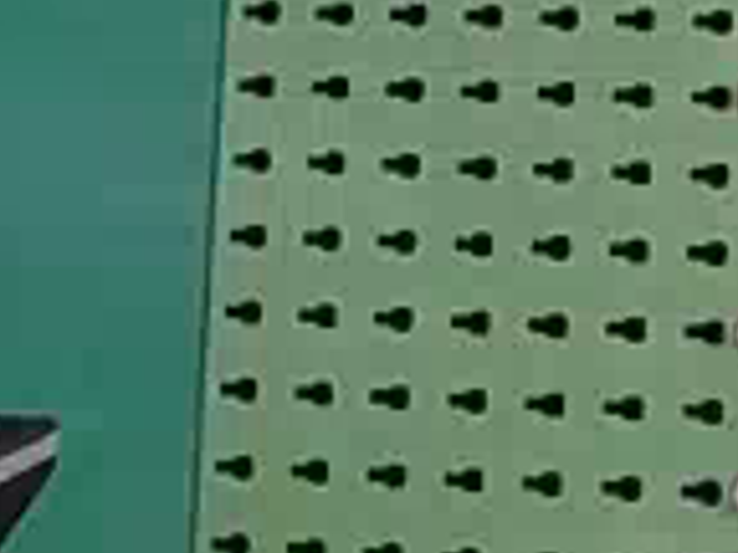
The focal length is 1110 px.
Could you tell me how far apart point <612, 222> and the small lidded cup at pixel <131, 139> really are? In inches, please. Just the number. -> not in frame
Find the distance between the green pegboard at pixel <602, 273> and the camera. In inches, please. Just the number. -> 28.4
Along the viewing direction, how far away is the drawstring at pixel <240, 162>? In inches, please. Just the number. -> can't see any drawstring
